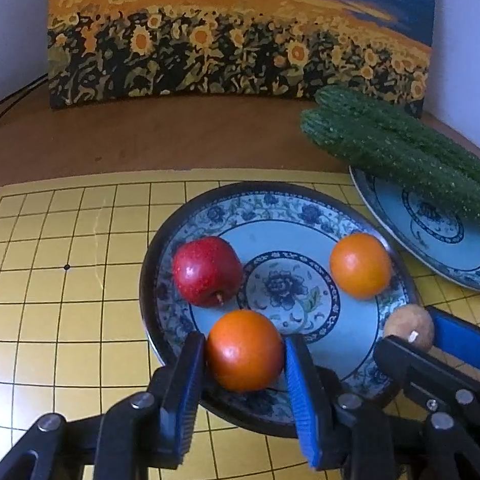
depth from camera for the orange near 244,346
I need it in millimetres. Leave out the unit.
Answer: 111
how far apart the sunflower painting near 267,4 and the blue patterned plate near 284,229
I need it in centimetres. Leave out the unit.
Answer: 26.7
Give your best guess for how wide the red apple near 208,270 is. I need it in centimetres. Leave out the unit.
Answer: 3.0
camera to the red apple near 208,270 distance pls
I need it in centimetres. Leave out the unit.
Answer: 13.1
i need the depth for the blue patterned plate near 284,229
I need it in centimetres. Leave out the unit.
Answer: 18.9
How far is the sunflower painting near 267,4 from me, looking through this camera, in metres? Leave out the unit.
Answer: 0.254
